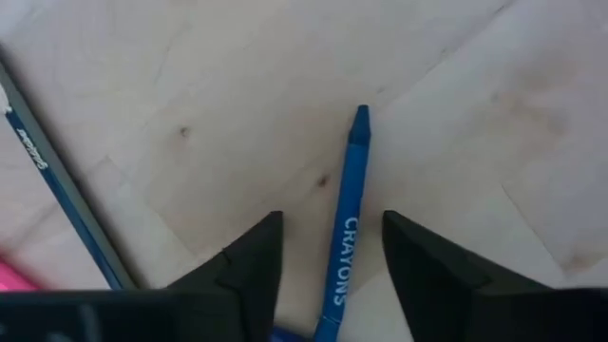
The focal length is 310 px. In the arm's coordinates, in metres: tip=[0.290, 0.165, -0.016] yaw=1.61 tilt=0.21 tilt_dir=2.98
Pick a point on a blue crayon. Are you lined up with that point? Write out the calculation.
Blue crayon: pixel (353, 180)
Going straight down, the gripper lands at: (334, 227)
Offset right in the picture ≈ 0.005 m
Offset up in the picture ≈ 0.019 m
Picture right, in the arm's axes = (cos(yaw), sin(yaw)) = (cos(1.61), sin(1.61)) = (-0.039, 0.999)
Picture up, in the arm's axes = (-sin(yaw), cos(yaw)) = (-0.999, -0.039)
Move = offset right × picture right + offset up × picture up = 0.005 × (-0.039, 0.999) + 0.019 × (-0.999, -0.039) = (-0.019, 0.004) m
New position = tip + move = (0.290, 0.165) + (-0.019, 0.004) = (0.271, 0.169) m
Length of the move = √((-0.019)² + 0.004²) = 0.019 m
Lined up (within 0.02 m)? 0.019 < 0.02, so yes
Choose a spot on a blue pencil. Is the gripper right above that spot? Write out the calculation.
Blue pencil: pixel (57, 191)
Going straight down, the gripper lands at: (334, 227)
Offset right in the picture ≈ -0.089 m
Offset up in the picture ≈ 0.017 m
Picture right, in the arm's axes = (cos(yaw), sin(yaw)) = (cos(1.61), sin(1.61)) = (-0.039, 0.999)
Picture up, in the arm's axes = (-sin(yaw), cos(yaw)) = (-0.999, -0.039)
Move = offset right × picture right + offset up × picture up = -0.089 × (-0.039, 0.999) + 0.017 × (-0.999, -0.039) = (-0.014, -0.090) m
New position = tip + move = (0.290, 0.165) + (-0.014, -0.090) = (0.276, 0.075) m
Length of the move = √((-0.014)² + (-0.090)²) = 0.091 m
Lined up (within 0.02 m)? 0.091 ≥ 0.02, so no
